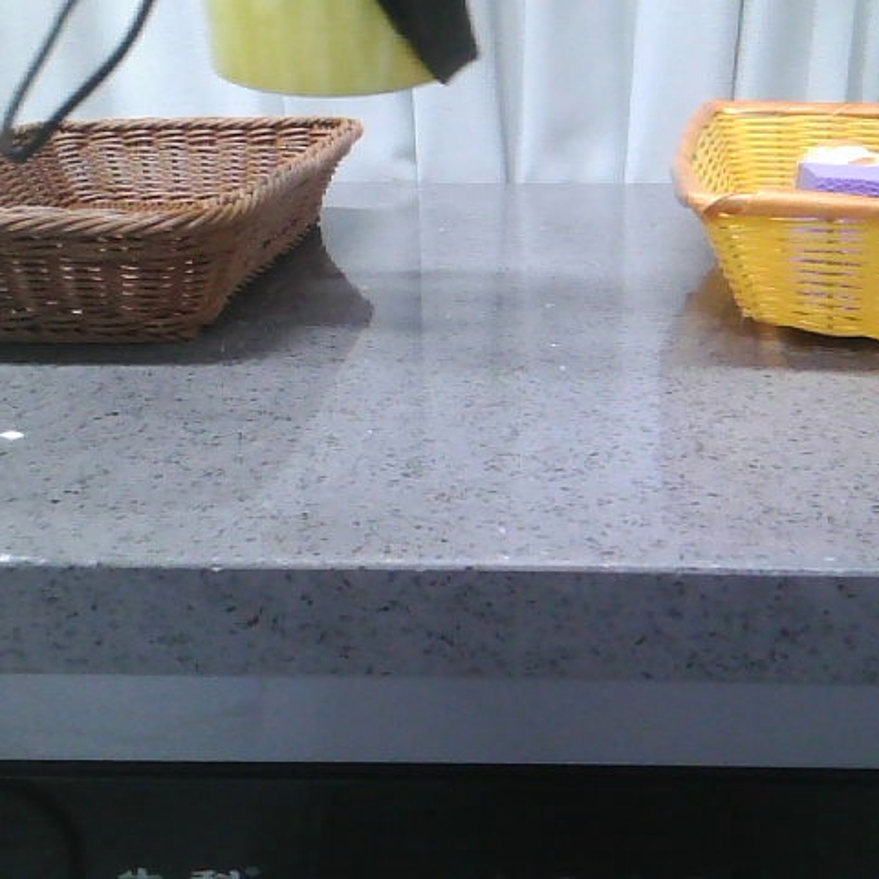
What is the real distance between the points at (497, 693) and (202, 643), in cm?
9.2
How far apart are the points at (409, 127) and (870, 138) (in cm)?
39.6
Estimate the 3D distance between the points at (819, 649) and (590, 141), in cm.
66.6
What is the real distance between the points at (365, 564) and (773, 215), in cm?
20.5
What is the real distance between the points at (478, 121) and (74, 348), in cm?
49.7
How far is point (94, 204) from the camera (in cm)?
66.0
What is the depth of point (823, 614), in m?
0.254
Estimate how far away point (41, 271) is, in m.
0.377
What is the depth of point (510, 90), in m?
0.838
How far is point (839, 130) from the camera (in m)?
0.678
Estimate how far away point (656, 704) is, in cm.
29.2
